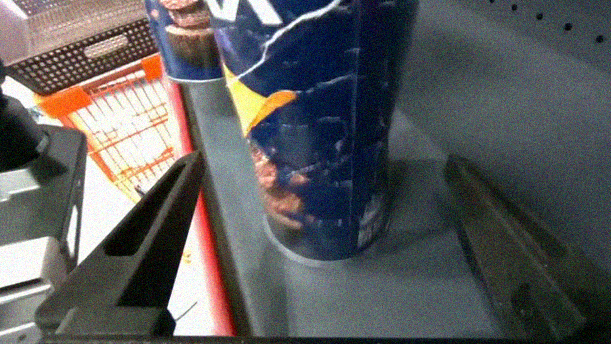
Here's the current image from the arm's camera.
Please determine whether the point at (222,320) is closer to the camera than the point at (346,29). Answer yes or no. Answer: no
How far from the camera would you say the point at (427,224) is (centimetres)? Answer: 17.5 centimeters
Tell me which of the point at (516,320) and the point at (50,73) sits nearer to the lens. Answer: the point at (516,320)
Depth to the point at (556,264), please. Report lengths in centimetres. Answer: 7.4 centimeters
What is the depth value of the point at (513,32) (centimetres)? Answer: 29.1 centimeters
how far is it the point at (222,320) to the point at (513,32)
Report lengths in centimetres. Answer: 34.1 centimeters
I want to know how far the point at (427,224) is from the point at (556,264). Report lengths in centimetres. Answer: 10.2 centimeters
